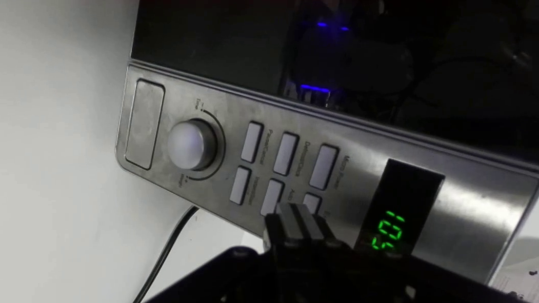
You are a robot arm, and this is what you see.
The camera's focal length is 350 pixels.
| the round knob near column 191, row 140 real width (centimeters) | 3 |
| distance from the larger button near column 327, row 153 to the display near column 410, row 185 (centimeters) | 4 |
